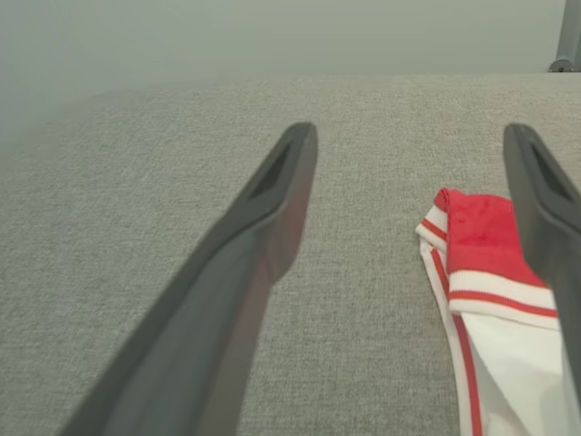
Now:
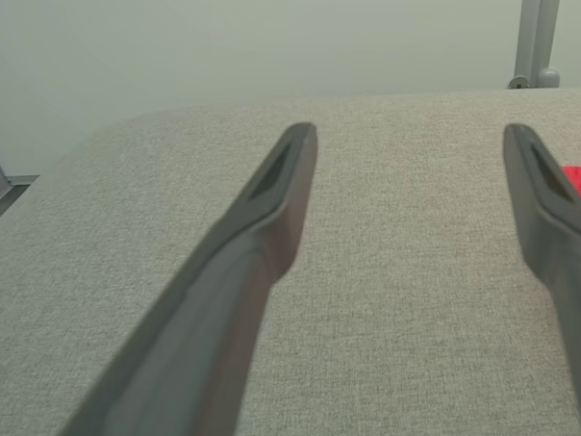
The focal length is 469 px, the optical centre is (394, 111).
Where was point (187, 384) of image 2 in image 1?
on the gripper
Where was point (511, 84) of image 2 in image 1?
[553, 66]
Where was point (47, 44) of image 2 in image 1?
[26, 7]
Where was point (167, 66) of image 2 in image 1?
[160, 36]
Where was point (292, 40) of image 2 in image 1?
[301, 9]
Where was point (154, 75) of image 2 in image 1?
[145, 45]
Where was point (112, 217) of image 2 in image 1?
[37, 229]
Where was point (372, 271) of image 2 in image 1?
[387, 343]
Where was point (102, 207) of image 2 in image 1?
[29, 214]
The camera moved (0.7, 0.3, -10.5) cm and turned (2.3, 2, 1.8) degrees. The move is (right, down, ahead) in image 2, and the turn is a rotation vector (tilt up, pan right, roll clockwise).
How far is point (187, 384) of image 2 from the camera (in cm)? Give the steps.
Same point in image 1: it moves with the camera, so can't triangulate
Depth by eye ≈ 5.6 cm
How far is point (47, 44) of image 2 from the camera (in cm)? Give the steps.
Same point in image 1: (26, 7)
Lens distortion: too large to triangulate
Depth by eye ≈ 75.6 cm
